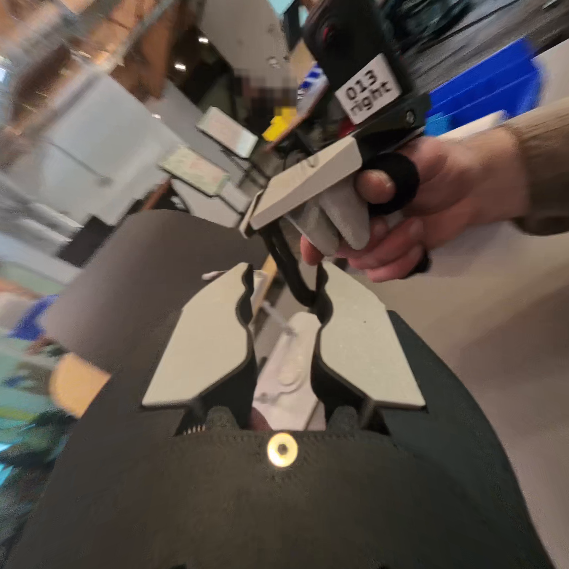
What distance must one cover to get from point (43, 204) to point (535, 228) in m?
4.683

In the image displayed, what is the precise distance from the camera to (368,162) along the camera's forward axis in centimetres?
13.2

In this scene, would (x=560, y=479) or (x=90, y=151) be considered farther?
(x=90, y=151)

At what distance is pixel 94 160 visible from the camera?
3.590 m

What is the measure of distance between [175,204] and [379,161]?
5.403 feet

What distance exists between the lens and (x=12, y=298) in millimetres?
1117

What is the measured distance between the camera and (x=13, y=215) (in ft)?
9.629

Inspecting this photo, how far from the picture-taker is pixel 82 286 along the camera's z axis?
0.463 meters

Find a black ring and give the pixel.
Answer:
[407, 178]

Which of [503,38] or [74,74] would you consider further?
[74,74]

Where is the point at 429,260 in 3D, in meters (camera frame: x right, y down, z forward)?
(0.117, -0.019, 0.192)

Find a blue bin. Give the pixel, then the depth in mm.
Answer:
[486, 83], 378 mm

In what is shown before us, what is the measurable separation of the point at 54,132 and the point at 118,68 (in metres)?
2.637

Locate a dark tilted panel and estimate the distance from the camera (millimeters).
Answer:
[148,277], 404 millimeters

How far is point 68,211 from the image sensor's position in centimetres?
345.4

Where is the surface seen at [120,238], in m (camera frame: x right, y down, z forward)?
(-0.348, -0.098, 0.507)

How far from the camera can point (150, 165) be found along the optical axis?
3967 millimetres

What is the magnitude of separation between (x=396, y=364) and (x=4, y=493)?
537.9 cm

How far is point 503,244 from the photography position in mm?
304
